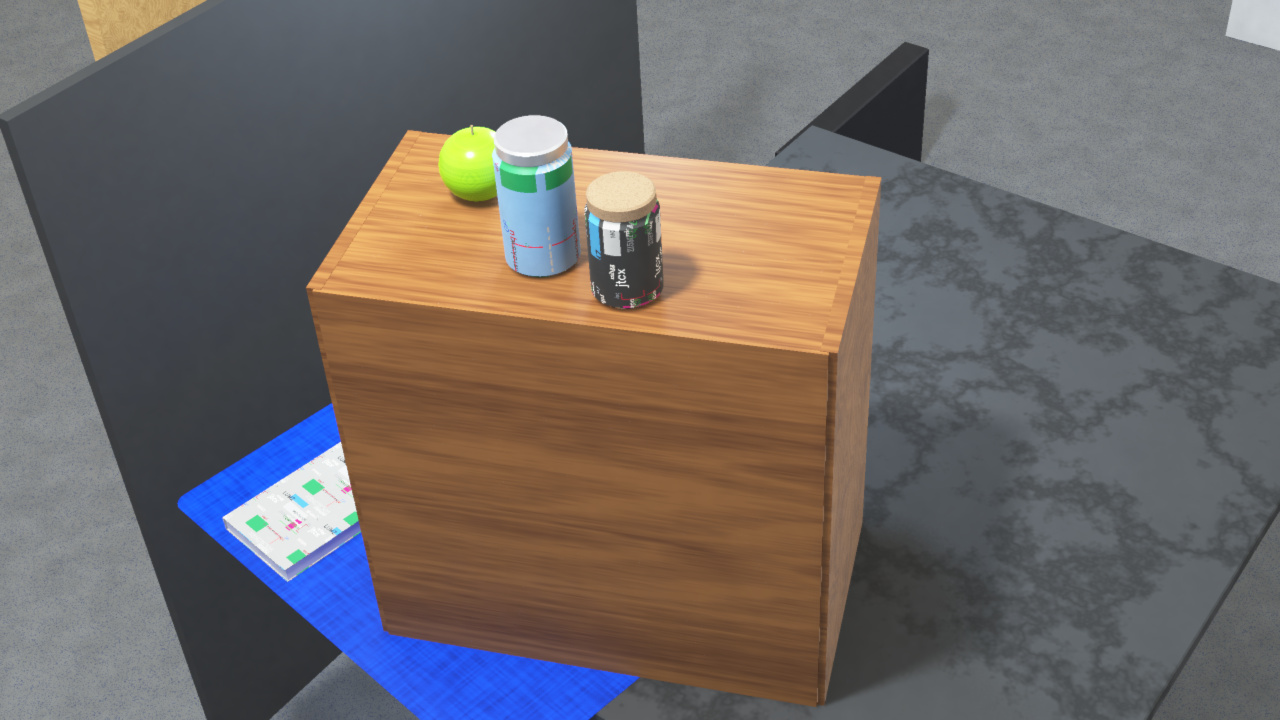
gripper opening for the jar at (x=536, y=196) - 0.07 m
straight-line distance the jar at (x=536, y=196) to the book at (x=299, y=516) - 0.69 m
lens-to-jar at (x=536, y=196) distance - 1.51 m
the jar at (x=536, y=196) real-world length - 0.15 m
